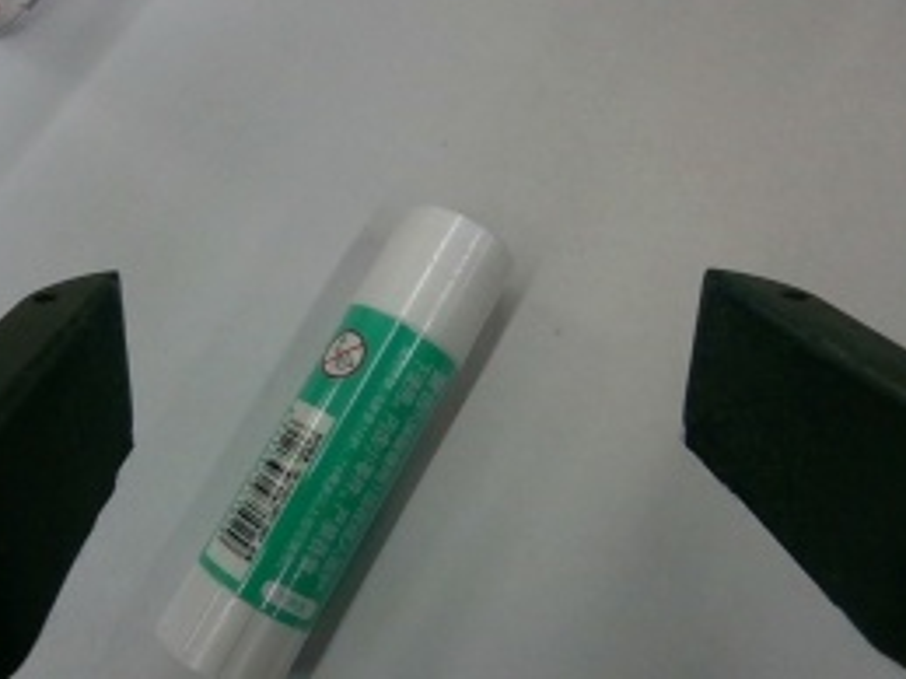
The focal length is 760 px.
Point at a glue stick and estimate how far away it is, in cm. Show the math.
Location: (250, 600)
Edges: (284, 417), (393, 481)
Size in the image = √((393 − 284)² + (481 − 417)²) = 126 px
Real size ≈ 2.3 cm
Distance from the camera = focal length × real size ÷ size in the image = 760 × 2.3 ÷ 126 = 13.9 cm
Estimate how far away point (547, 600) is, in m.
0.149
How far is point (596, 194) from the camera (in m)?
0.177
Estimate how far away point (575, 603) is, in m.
0.149
